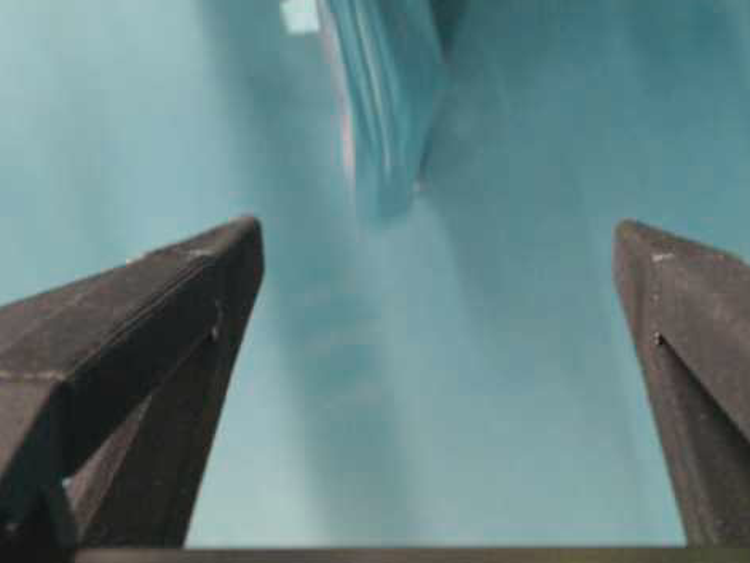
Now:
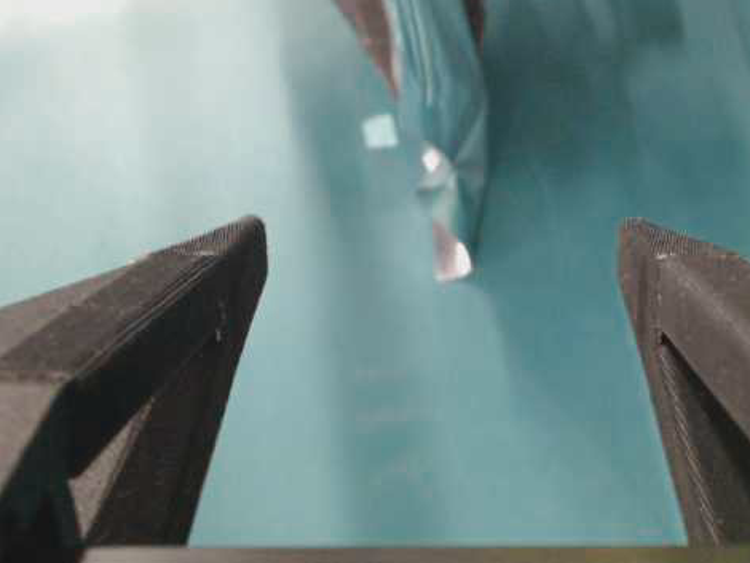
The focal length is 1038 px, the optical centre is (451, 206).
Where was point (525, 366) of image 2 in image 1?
[479, 282]
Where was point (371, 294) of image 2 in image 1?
[306, 208]
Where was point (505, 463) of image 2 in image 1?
[459, 384]
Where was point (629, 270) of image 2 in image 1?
on the gripper
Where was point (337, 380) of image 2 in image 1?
[275, 305]
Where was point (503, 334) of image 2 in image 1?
[454, 248]
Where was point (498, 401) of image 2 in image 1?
[451, 320]
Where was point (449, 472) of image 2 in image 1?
[401, 397]
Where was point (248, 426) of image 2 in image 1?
hidden
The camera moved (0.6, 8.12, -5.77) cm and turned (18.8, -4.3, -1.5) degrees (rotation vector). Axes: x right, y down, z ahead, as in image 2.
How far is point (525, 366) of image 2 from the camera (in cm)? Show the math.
Same point in image 1: (479, 282)
Lens distortion: small
Corrected for the turn = (479, 282) rotated by (-18.8, 4.3, 1.5) degrees = (557, 650)
Shift in y = 650 - 366 = 284 px
Pixels from centre = 650 - 206 = 444 px
Depth = (focal length * move down - pixels from centre * move ahead) / shift = (1038 * 8.12 - 444 * (-5.77)) / 284 = (8428.56 - (-2561.88)) / 284 = 10990.44 / 284 = 38.7 cm
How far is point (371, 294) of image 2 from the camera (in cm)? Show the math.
Same point in image 1: (306, 208)
Lens distortion: small
Corrected for the turn = (306, 208) rotated by (-18.8, 4.3, 1.5) degrees = (375, 557)
Shift in y = 557 - 294 = 263 px
Pixels from centre = 557 - 206 = 351 px
Depth = (focal length * move down - pixels from centre * move ahead) / shift = (1038 * 8.12 - 351 * (-5.77)) / 263 = (8428.56 - (-2025.27)) / 263 = 10453.83 / 263 = 39.7 cm
